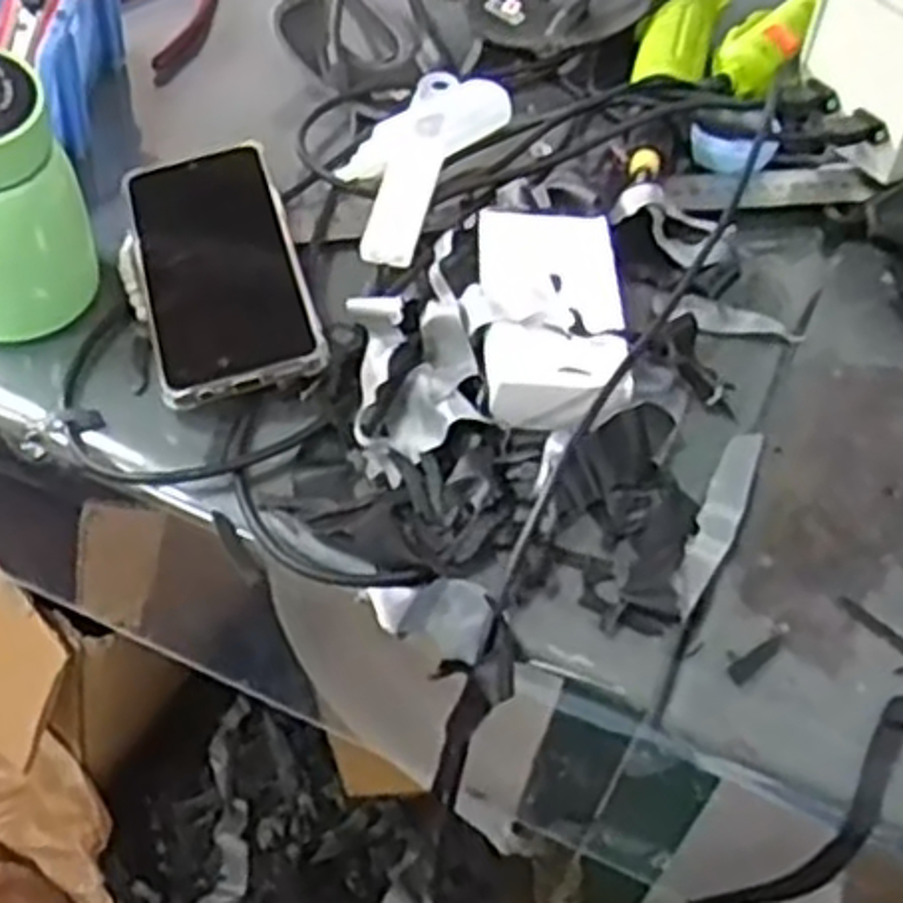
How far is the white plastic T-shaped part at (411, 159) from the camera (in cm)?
63.9
